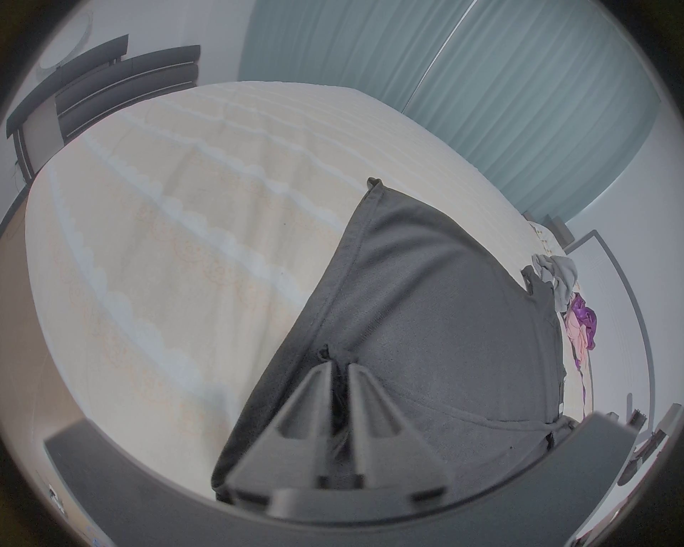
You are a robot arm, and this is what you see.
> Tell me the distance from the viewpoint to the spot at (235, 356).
~8.6 centimetres
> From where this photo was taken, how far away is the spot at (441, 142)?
~77.2 centimetres
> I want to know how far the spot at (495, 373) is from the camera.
~14.4 centimetres
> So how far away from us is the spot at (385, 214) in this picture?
~18.3 centimetres
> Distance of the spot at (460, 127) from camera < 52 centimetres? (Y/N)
N
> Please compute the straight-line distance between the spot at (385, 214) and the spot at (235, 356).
~17.6 centimetres
